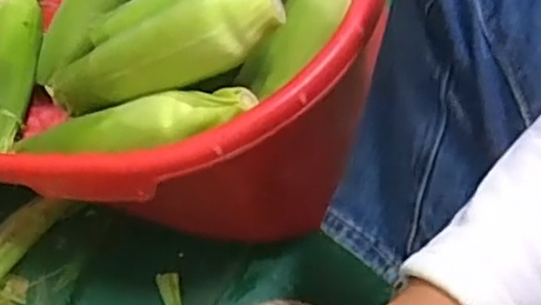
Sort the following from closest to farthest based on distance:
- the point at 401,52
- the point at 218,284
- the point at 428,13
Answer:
the point at 428,13 < the point at 401,52 < the point at 218,284

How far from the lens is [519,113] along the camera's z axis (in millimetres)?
379

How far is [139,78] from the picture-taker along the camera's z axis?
509 millimetres

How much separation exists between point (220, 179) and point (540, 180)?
0.295 meters

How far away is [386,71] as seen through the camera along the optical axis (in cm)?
47.8

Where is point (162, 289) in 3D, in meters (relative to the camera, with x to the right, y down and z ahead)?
(-0.097, 0.123, 0.614)

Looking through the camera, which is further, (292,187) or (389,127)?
(292,187)

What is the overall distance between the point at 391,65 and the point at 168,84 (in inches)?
6.14

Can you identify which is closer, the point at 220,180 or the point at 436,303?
the point at 436,303

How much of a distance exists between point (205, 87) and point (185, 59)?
0.028 m

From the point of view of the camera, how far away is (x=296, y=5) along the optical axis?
1.721 feet

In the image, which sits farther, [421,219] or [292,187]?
[292,187]

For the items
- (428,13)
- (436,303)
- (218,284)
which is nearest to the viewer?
(436,303)

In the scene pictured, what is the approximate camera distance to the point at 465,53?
0.383 metres

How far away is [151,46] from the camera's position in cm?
49.1

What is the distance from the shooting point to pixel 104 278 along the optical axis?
24.75 inches

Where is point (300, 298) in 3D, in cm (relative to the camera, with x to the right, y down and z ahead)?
(2.5, 12.8, 61.2)

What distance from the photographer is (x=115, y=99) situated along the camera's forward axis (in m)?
0.534

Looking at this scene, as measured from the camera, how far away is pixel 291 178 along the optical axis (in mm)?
574

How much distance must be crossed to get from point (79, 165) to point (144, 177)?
0.178 feet

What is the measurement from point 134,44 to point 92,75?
0.193 ft

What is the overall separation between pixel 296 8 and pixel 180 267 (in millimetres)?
263

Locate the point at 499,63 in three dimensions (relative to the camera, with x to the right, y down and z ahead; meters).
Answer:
(0.115, -0.045, 0.378)
